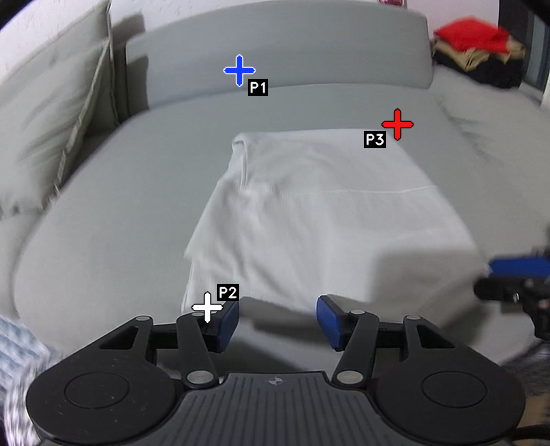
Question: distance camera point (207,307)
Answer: 178 mm

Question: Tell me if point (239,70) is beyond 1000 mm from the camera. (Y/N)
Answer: N

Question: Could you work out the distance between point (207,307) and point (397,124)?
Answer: 398 mm

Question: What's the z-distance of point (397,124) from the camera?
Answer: 358 mm

